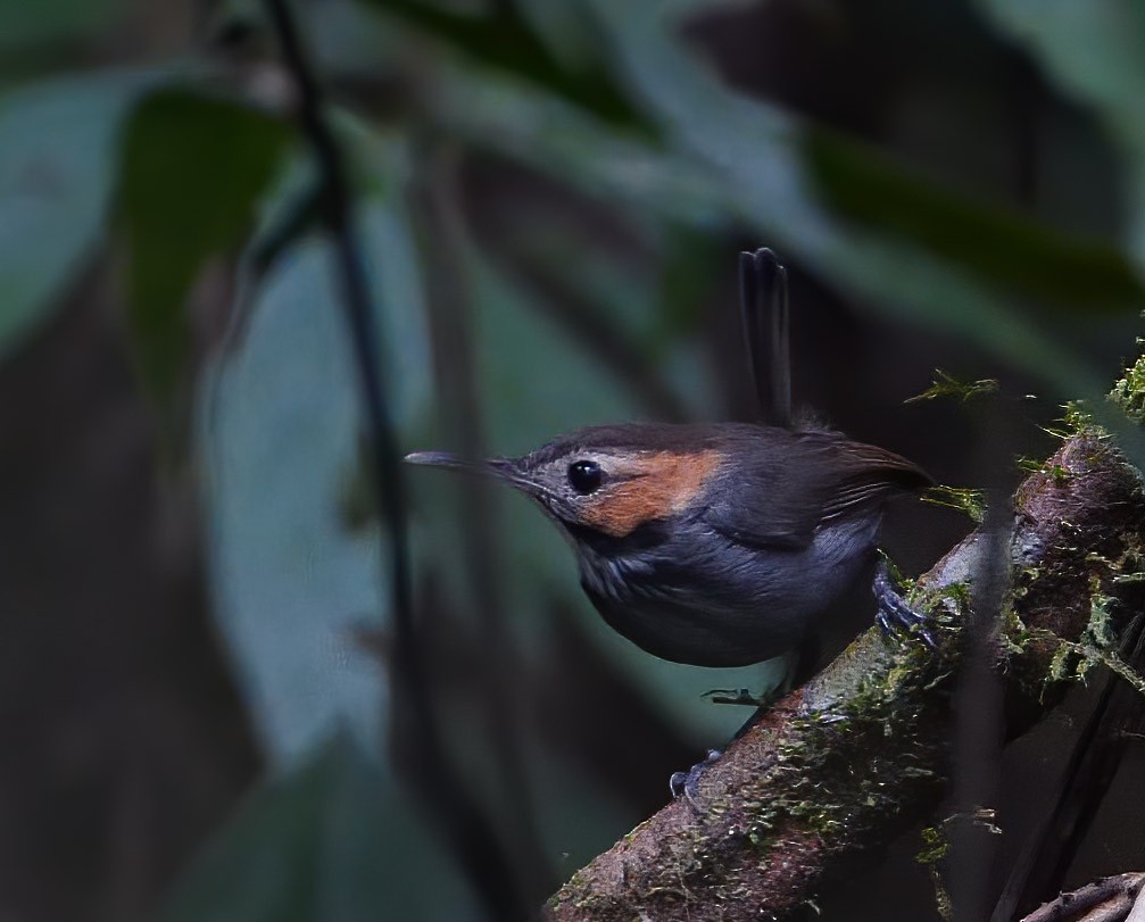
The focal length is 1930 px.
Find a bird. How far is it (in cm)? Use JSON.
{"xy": [716, 513], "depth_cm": 35.2}
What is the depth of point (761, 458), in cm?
34.5
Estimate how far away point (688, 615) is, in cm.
32.6
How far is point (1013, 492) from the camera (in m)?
0.30
